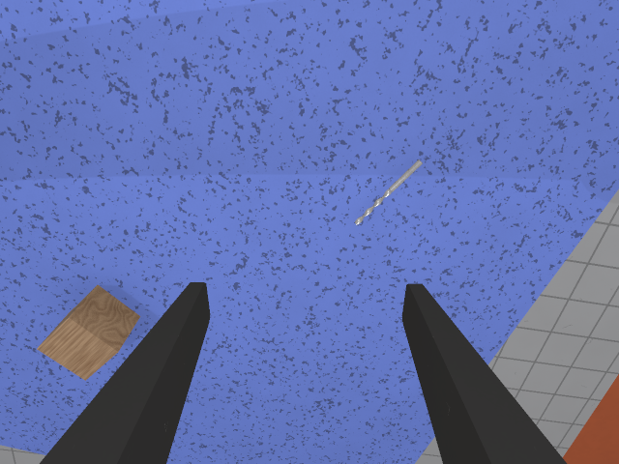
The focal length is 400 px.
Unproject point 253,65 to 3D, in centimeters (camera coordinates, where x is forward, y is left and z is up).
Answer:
(22.9, 3.2, 9.6)

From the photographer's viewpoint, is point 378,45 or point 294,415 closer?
point 378,45

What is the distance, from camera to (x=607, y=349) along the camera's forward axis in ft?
1.044

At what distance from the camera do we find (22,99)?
238mm

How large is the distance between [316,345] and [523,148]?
20.3cm

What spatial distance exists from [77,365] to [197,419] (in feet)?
0.403

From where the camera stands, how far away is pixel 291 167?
25.5 centimetres

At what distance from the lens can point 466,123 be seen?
0.243m

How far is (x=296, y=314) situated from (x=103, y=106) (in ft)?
0.623

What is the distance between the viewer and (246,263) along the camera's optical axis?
286 millimetres

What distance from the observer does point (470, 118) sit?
241mm

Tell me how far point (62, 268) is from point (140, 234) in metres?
0.067

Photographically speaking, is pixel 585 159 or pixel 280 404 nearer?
pixel 585 159

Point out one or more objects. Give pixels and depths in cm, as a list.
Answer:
- block [90,333]: 26.4 cm

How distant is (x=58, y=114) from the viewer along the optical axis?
242mm

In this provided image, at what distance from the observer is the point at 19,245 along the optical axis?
28.0cm

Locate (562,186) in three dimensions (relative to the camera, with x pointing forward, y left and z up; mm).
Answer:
(260, -164, 30)
